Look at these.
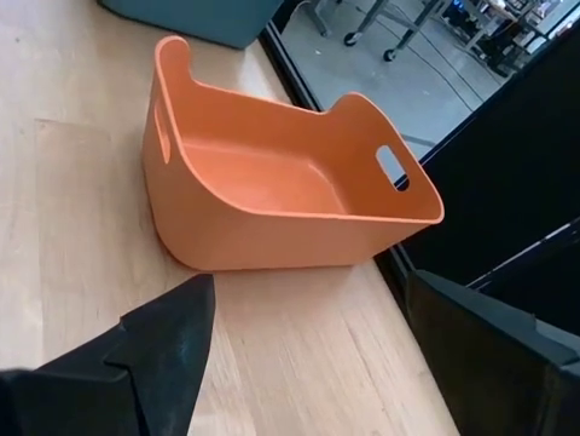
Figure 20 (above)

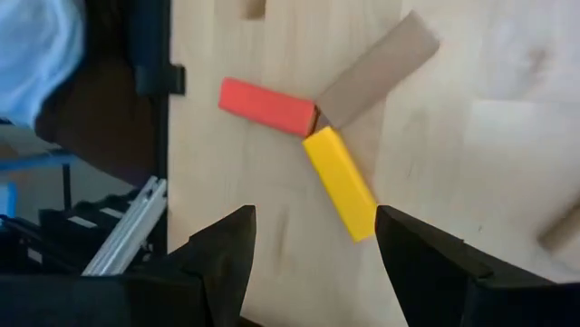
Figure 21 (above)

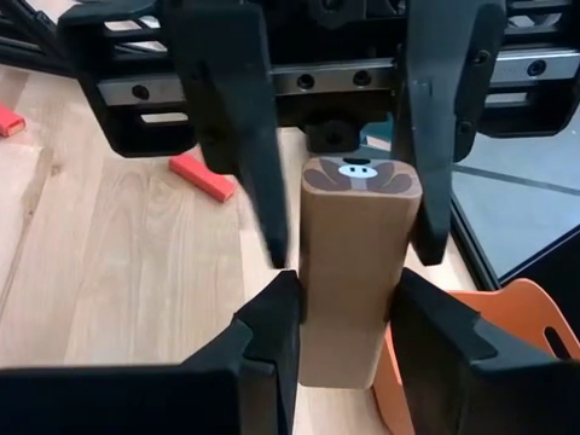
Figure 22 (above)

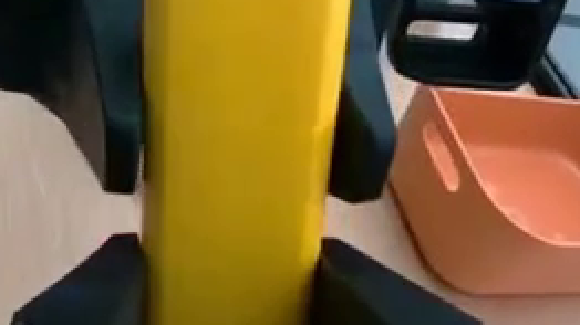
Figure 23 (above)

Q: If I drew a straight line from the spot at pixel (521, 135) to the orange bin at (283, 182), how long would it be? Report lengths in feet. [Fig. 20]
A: Best guess: 3.7 feet.
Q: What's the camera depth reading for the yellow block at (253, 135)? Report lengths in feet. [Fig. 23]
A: It's 0.3 feet away.
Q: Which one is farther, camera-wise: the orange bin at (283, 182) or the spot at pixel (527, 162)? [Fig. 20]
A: The spot at pixel (527, 162) is more distant.
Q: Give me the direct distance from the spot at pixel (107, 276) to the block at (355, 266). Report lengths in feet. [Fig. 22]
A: Around 1.0 feet, point to point.
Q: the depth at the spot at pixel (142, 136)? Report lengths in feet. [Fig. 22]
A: Close to 0.5 feet.
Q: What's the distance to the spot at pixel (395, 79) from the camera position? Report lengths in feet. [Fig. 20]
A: The depth is 11.9 feet.
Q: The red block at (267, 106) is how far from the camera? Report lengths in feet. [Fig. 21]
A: 0.7 feet, roughly.
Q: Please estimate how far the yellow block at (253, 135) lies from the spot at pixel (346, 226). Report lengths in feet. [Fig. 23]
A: They're about 1.2 feet apart.
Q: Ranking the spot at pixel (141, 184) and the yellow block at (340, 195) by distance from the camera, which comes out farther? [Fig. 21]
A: The spot at pixel (141, 184) is farther.
